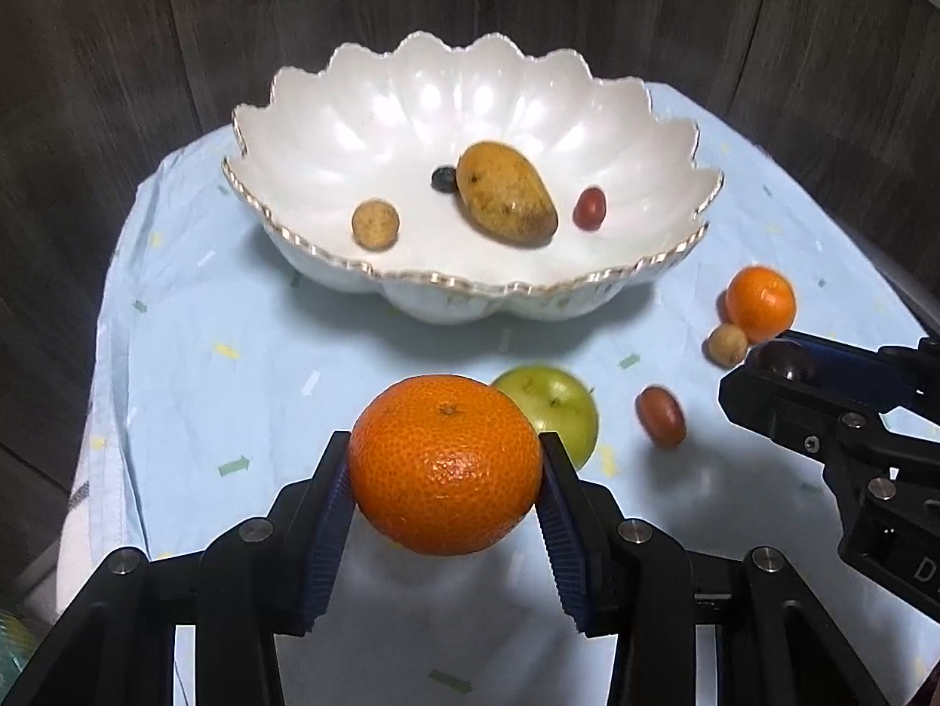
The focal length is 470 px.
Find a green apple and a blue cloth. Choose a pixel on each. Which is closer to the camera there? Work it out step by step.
Green apple: pixel (556, 403), depth ≈ 15.9 cm
Blue cloth: pixel (439, 676), depth ≈ 13.0 cm
Comparison: 13.0 < 15.9
Closer to the camera: blue cloth
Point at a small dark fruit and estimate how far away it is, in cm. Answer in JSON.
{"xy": [443, 178], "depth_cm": 27.9}
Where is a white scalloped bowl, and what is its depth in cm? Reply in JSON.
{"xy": [346, 134], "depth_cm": 30.3}
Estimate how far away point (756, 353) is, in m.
0.123
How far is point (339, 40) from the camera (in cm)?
44.4
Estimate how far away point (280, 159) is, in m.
0.253
